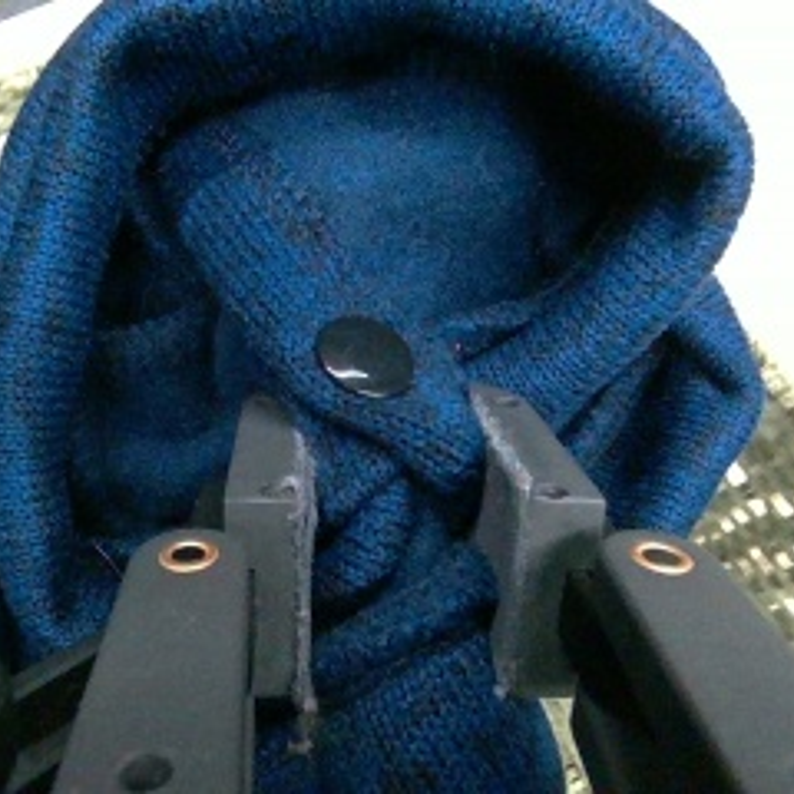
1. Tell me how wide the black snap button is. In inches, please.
0.5 inches
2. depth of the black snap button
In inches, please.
3.6 inches
